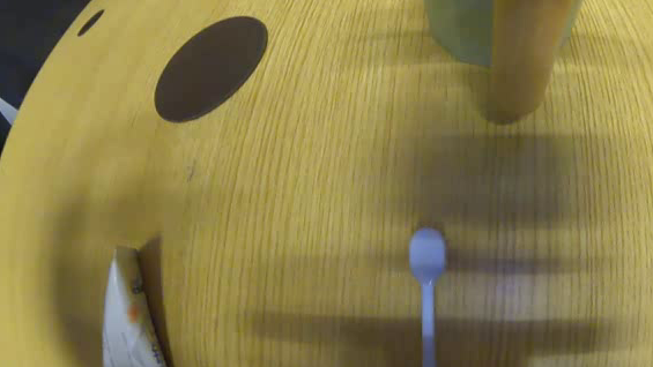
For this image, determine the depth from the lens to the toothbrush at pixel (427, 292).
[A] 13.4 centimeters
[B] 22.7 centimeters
A
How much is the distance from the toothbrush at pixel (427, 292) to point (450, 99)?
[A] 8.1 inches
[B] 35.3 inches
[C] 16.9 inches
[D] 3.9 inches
D
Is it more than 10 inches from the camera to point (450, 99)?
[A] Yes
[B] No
B
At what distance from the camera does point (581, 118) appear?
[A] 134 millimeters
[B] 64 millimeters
A
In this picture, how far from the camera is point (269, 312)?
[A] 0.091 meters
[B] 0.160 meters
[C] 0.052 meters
B
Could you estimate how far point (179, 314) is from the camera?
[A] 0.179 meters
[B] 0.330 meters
A
